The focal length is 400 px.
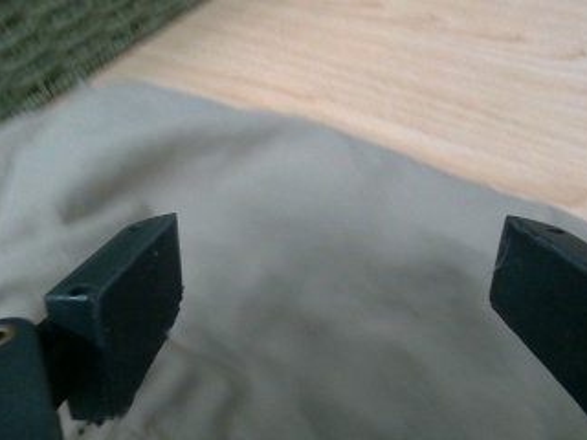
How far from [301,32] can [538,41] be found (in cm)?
13.4

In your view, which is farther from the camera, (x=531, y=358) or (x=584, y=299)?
(x=531, y=358)

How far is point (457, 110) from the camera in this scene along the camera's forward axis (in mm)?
196

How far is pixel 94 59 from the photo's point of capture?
0.217 metres

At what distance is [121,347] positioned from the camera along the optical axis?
6.9cm

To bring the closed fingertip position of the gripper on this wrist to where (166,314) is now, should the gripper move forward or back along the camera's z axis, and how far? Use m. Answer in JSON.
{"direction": "back", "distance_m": 0.025}

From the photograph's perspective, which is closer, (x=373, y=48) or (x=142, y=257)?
(x=142, y=257)

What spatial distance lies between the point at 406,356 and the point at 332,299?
1.13 inches

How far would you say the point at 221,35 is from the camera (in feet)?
0.779

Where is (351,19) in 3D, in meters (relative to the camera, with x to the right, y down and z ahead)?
(0.035, -0.122, 0.241)

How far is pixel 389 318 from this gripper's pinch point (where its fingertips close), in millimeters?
38

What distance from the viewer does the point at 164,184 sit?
0.475 ft

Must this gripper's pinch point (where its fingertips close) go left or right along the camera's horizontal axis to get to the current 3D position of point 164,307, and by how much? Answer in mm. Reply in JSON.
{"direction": "left", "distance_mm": 38}

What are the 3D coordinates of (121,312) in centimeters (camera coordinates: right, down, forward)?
(-3.0, 1.6, 6.9)

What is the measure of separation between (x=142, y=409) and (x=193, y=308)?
0.107ft

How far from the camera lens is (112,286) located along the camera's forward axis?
2.58 inches

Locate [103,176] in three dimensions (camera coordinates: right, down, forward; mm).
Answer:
(-64, -15, 135)

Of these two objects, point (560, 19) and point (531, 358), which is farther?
point (560, 19)

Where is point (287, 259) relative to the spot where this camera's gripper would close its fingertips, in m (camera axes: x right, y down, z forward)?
(-0.012, 0.007, 0.027)

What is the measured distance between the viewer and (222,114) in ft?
0.507

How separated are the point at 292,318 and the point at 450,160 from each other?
0.344 ft

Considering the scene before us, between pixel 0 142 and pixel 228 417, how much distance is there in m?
0.127

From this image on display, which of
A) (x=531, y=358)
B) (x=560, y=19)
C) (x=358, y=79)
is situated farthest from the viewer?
(x=560, y=19)

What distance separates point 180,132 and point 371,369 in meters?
0.103

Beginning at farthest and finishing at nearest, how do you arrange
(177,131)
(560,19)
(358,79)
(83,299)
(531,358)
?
(560,19)
(358,79)
(177,131)
(531,358)
(83,299)

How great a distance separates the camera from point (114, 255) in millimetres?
74

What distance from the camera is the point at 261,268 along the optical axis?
0.451 ft
